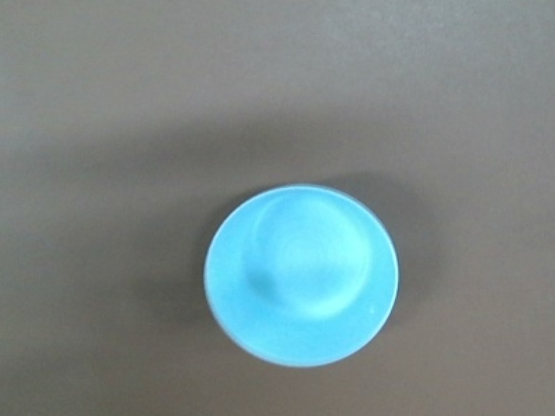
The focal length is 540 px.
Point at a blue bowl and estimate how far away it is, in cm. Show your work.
Position in the image: (299, 274)
Opposite edges: (203, 276), (398, 276)
Apparent size = 398 - 203 = 195 px
Actual size: about 12.5 cm
Distance from the camera = focal length * actual size / apparent size = 540 * 12.5 / 195 = 34.6 cm
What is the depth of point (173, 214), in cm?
36.9
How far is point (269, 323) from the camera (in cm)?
37.6
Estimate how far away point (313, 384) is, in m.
0.413
